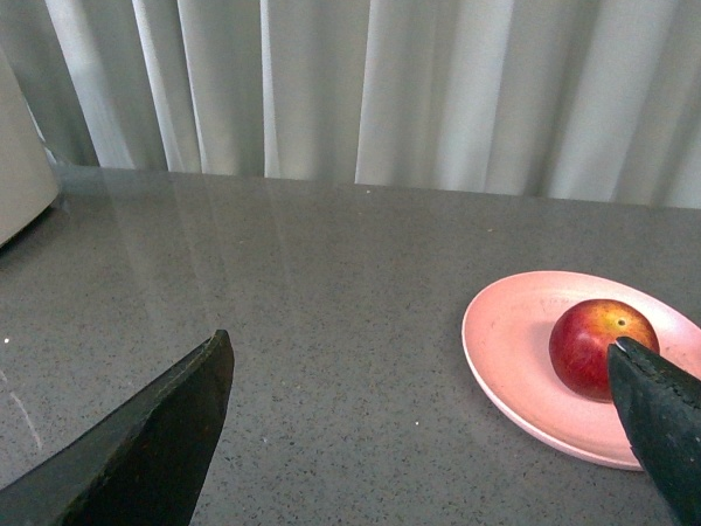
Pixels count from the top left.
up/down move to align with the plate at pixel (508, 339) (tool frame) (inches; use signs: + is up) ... -8.8
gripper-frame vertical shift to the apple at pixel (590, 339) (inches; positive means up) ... -6.6
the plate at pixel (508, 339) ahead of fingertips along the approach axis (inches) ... 10.4
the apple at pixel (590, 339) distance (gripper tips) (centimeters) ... 30.7
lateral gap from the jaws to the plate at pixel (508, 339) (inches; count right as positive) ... +4.8
